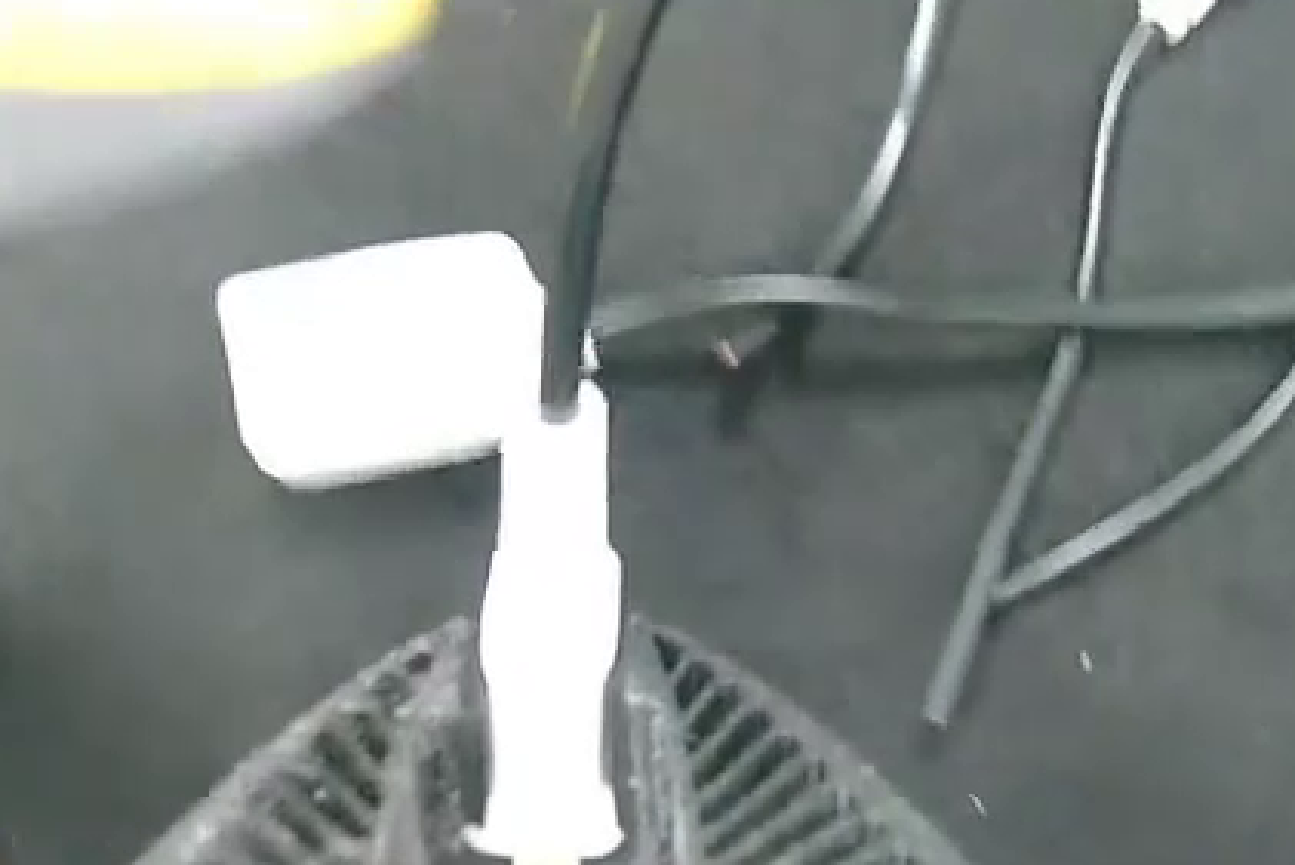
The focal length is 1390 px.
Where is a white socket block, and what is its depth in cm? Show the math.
Pixel: (382, 352)
Opposite edges: (371, 248), (409, 470)
Size in pixels = sqrt((409 - 371)^2 + (470 - 248)^2) = 225 px
Real size: about 3.6 cm
Depth = focal length * real size / size in pixels = 1390 * 3.6 / 225 = 22.2 cm
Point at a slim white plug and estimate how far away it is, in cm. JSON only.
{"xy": [555, 592], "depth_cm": 13.0}
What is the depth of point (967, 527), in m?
0.238
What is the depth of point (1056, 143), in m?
0.246
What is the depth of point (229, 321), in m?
0.220
